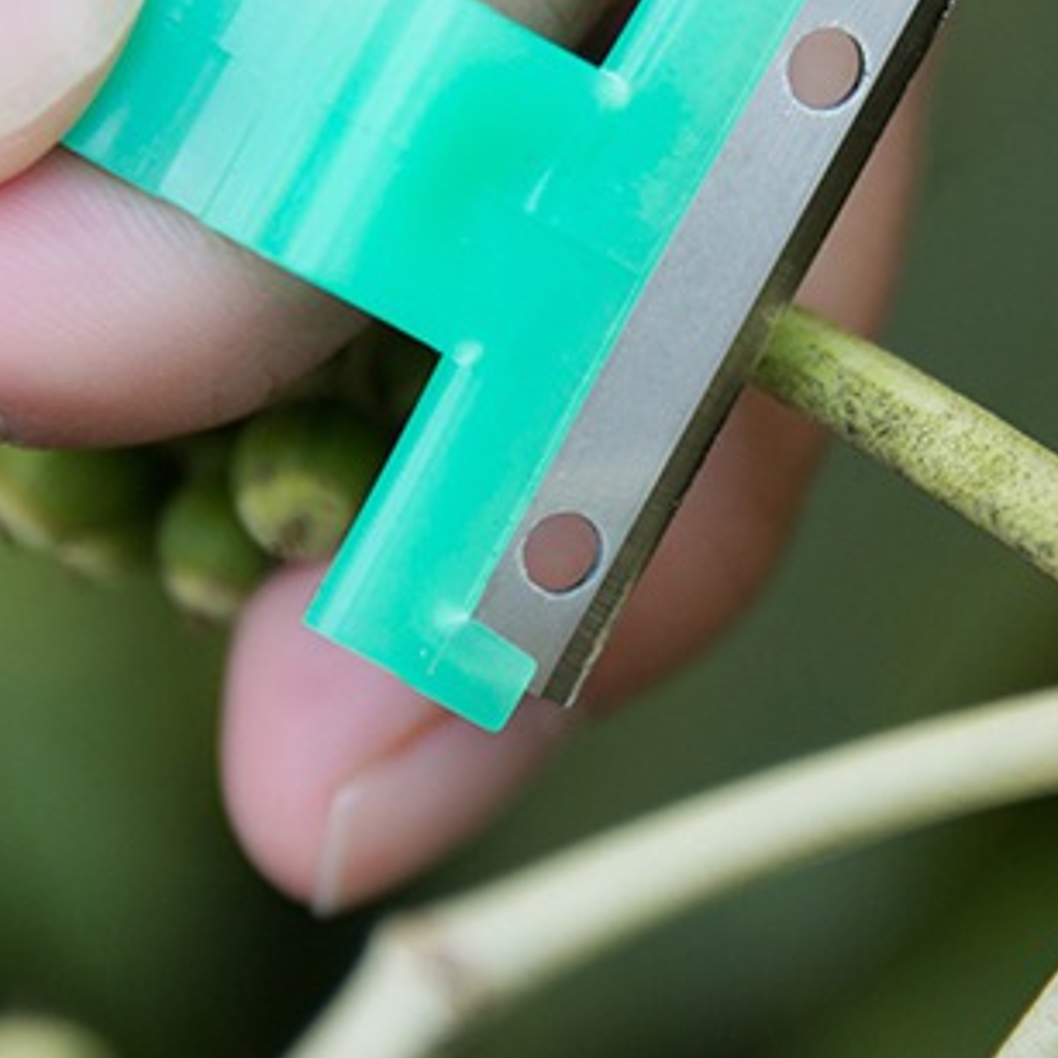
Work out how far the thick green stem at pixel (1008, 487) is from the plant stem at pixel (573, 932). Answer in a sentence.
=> Measured in 3D, the distance from the thick green stem at pixel (1008, 487) to the plant stem at pixel (573, 932) is 2.8 centimetres.
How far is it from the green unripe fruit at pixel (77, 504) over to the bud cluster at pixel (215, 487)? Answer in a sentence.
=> A string stretched from the green unripe fruit at pixel (77, 504) to the bud cluster at pixel (215, 487) would measure 0.7 centimetres.
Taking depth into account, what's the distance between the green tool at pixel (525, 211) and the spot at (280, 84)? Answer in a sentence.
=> The green tool at pixel (525, 211) and the spot at (280, 84) sit about 1.2 centimetres from each other.
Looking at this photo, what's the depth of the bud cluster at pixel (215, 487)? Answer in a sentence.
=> From the viewpoint of this photo, the bud cluster at pixel (215, 487) is 23.2 centimetres away.
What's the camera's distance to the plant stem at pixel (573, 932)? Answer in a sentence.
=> From the viewpoint of this photo, the plant stem at pixel (573, 932) is 20.5 centimetres away.
